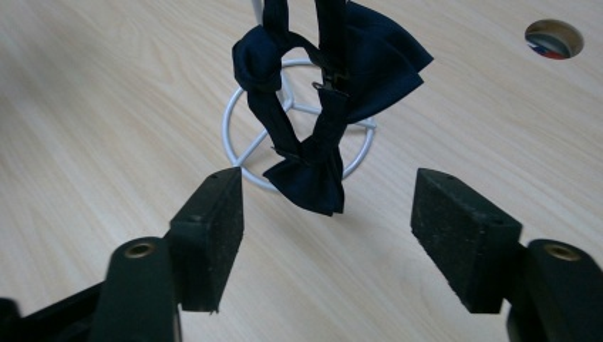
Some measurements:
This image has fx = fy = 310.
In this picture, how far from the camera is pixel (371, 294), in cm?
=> Depth: 22.3 cm.
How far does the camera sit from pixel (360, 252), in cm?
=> It's 23.4 cm away.
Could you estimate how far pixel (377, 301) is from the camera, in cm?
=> 22.1 cm from the camera.
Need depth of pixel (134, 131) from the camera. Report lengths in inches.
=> Roughly 11.8 in.
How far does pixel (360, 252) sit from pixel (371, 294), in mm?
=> About 30 mm, straight-line.
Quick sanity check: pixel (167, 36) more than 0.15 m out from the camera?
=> yes
